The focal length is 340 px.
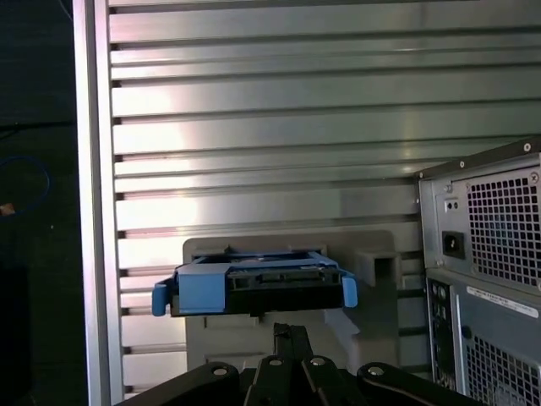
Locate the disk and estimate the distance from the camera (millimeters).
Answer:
[254, 287], 193 millimeters

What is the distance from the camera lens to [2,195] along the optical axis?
114.9cm

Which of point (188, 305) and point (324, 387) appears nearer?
point (324, 387)

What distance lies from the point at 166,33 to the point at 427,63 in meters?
0.282

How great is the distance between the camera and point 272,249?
0.344 metres

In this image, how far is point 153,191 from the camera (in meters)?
0.349

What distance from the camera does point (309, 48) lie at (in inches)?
14.03

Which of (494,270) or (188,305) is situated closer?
(188,305)

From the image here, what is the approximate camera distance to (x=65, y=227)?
114.9 centimetres

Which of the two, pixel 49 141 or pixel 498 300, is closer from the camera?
pixel 498 300

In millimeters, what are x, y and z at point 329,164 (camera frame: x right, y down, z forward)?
(62, -45, 353)

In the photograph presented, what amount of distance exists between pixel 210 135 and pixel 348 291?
23.2cm

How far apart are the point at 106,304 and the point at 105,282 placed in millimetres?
23

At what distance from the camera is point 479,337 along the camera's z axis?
0.259m

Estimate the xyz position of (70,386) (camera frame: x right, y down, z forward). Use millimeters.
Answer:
(-686, 613, 1131)

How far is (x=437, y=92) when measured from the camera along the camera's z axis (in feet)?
1.178

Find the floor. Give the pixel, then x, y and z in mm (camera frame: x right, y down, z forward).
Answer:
[39,212], at (-806, 20, 1151)

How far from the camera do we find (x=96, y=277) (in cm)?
34.5

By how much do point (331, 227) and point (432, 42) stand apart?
0.230m
